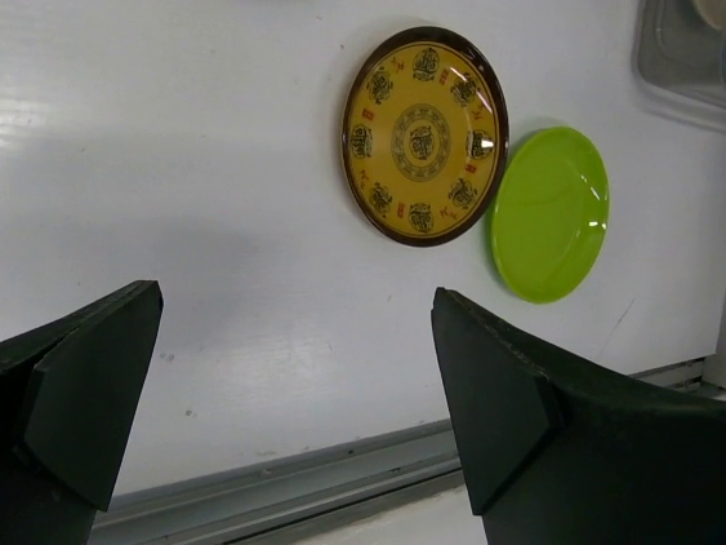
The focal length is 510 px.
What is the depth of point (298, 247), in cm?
33.1
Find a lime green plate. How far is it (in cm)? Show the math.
Position in the image: (549, 221)
Edges: (533, 301), (568, 128)
Apparent size = sqrt((568 - 533)^2 + (301 - 128)^2) = 177 px
Actual size: about 15.0 cm
Depth = focal length * actual size / apparent size = 510 * 15.0 / 177 = 43.2 cm
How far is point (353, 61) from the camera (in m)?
0.332
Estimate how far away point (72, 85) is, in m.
0.255
